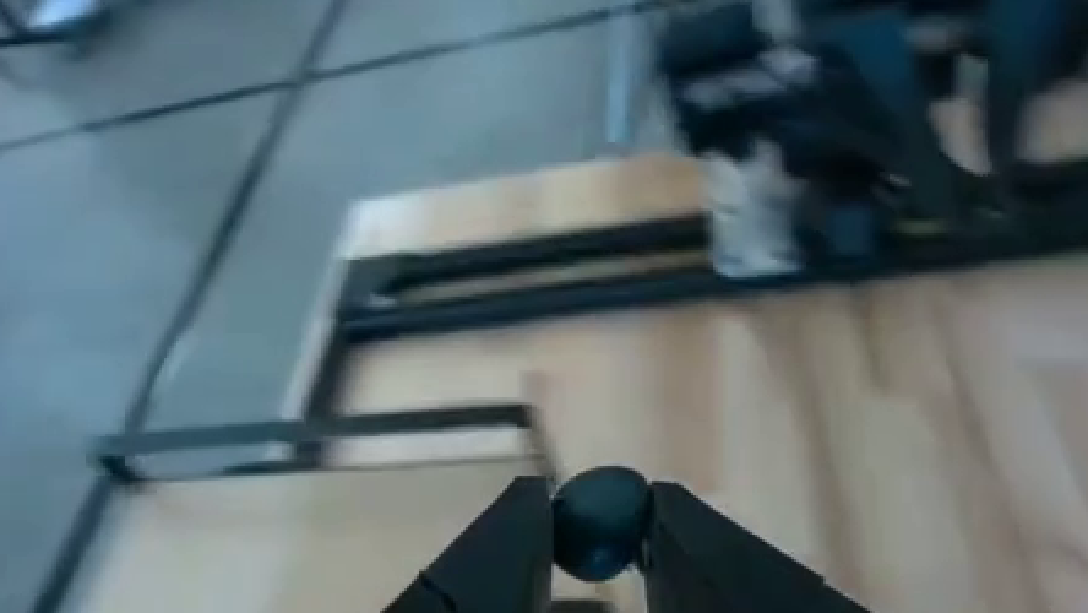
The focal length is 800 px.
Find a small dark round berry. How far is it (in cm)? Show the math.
Location: (596, 528)
Opposite edges: (602, 467), (602, 579)
Apparent size = 579 - 467 = 112 px
Real size ≈ 1.4 cm
Distance = focal length · real size / apparent size = 800 · 1.4 / 112 = 10.0 cm
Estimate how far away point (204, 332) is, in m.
2.070
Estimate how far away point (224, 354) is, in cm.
198.7
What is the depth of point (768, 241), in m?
0.548
